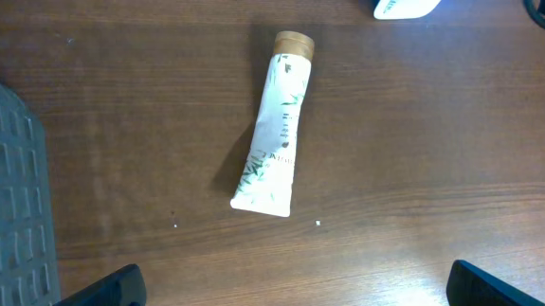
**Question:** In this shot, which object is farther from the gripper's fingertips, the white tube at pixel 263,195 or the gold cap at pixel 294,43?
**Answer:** the gold cap

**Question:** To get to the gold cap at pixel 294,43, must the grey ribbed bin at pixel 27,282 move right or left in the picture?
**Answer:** right

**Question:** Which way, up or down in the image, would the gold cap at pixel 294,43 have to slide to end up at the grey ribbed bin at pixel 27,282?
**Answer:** down

